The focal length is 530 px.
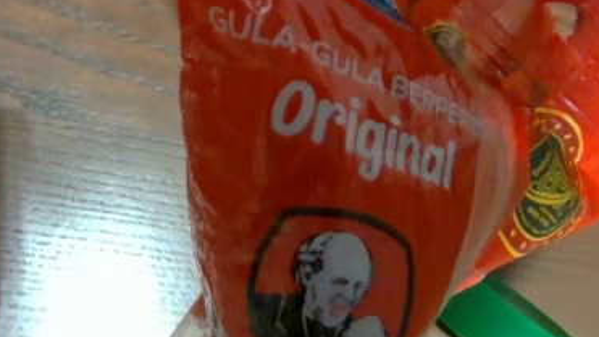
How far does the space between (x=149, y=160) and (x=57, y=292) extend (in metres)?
0.066

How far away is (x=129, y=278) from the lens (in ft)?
0.707

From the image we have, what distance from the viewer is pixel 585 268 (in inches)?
10.67

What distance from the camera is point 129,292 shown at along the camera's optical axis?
218mm

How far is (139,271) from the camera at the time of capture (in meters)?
0.216

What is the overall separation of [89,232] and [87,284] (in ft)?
0.075

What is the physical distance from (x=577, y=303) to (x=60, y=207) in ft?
0.843

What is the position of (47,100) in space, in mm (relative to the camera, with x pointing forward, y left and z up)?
(186, 90, 24)

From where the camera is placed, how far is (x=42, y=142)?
0.191 meters

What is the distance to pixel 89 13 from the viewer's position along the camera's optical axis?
0.181m

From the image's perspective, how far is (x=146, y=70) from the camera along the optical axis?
0.191 meters

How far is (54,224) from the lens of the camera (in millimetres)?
201

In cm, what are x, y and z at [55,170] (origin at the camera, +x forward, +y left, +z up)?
(19.5, 9.1, -0.1)

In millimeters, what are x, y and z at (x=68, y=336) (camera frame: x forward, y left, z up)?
(217, 96, -70)

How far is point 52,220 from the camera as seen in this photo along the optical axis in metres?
0.201

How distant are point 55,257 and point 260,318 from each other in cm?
16.5
